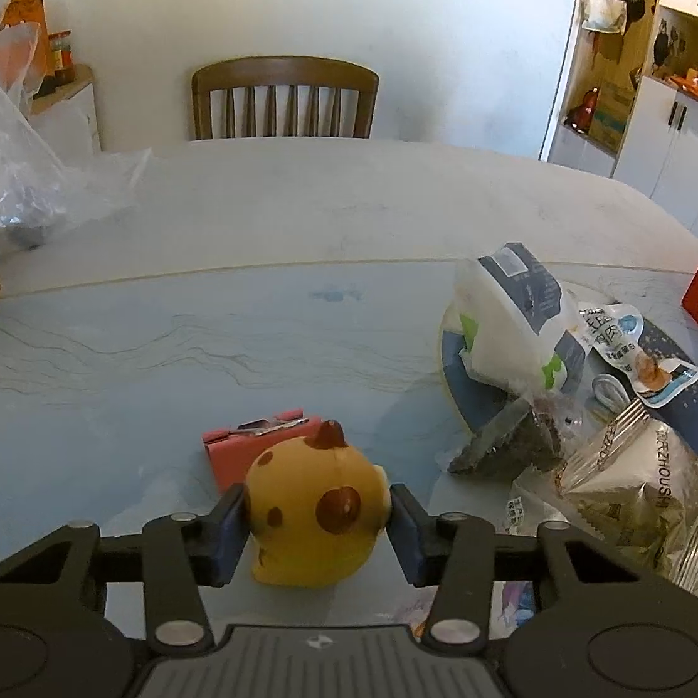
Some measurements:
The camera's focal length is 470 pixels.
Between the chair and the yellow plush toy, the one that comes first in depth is the yellow plush toy.
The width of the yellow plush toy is 1.6 inches.
